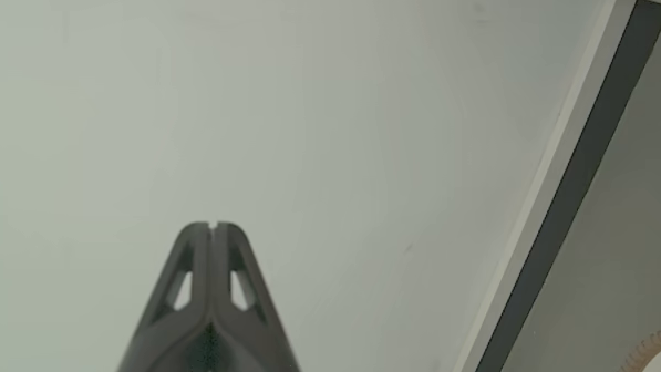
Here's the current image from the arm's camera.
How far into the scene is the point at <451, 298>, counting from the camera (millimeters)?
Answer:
754 millimeters.
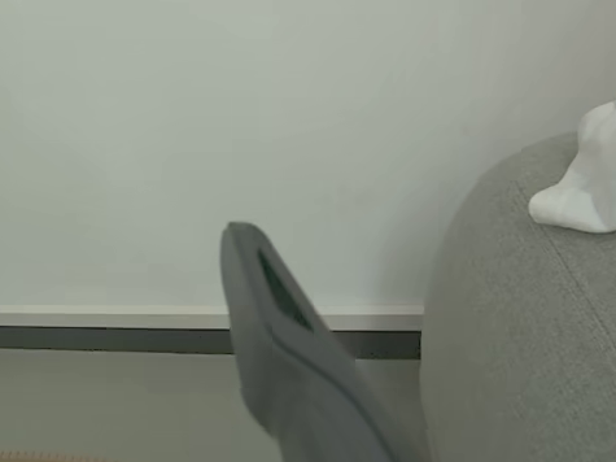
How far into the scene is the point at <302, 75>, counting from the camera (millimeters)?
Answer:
593 millimeters.
